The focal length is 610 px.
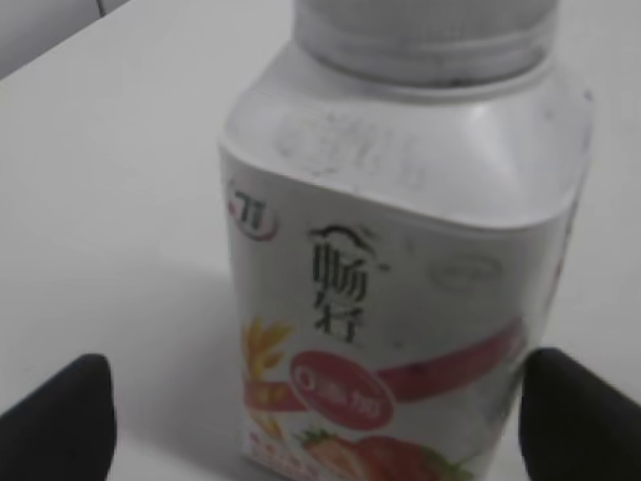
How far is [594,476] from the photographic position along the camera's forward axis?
94 millimetres

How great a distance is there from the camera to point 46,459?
92 mm

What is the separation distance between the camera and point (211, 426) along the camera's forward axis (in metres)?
0.196

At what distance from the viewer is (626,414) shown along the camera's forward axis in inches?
3.67

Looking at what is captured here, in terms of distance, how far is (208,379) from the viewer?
0.208 metres
